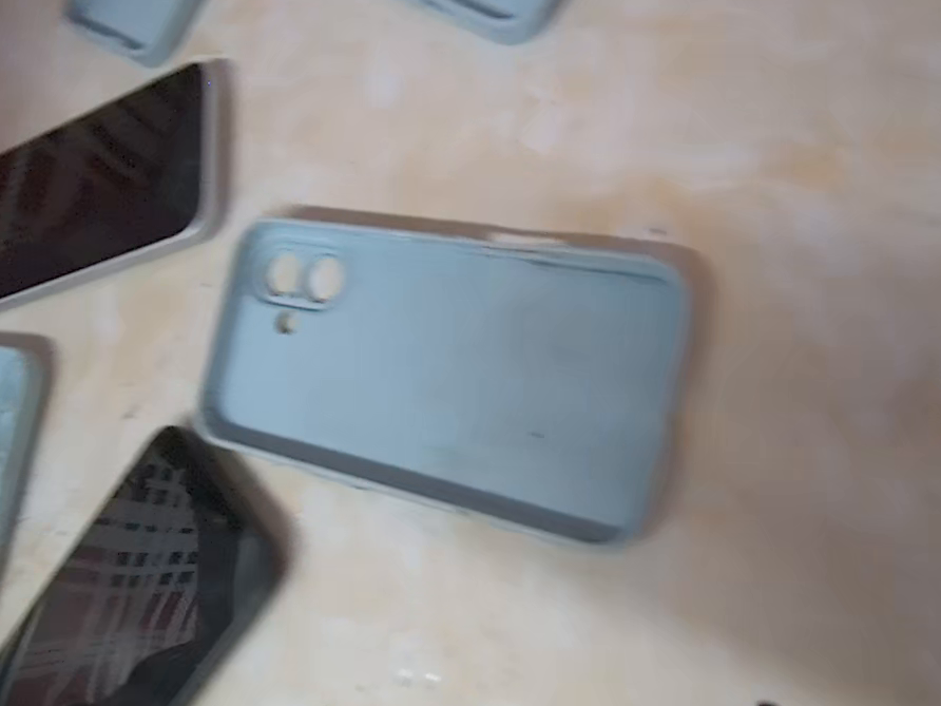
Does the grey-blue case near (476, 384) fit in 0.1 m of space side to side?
Yep
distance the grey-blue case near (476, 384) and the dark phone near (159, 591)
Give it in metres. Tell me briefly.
Somewhere around 0.121 m.
